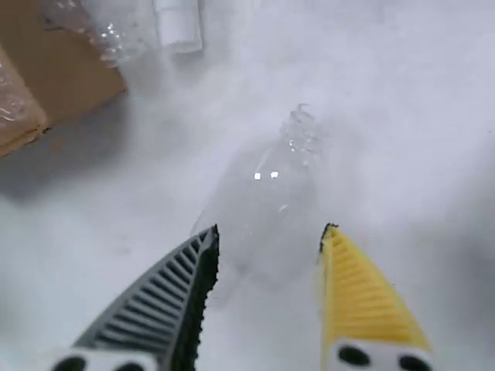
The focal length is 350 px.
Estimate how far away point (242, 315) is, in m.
0.250
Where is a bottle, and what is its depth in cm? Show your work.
Location: (264, 208)
Edges: (206, 206), (318, 205)
Apparent size = √((318 - 206)² + (206 - 205)²) = 112 px
Physical size ≈ 6.6 cm
Distance = focal length · physical size / apparent size = 350 · 6.6 / 112 = 20.6 cm
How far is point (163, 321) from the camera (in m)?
0.087
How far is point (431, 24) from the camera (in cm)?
13.3
